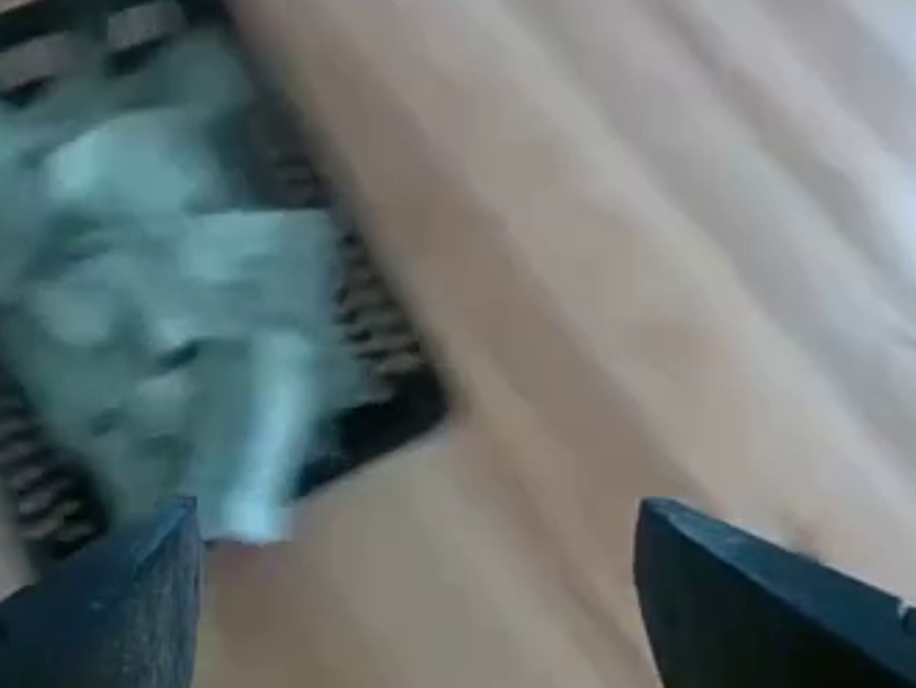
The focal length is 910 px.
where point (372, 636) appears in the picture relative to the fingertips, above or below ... Below.
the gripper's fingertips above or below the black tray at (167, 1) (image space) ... Below.
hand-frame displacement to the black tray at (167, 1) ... 0.063m left, then 0.065m up, then 0.187m forward.
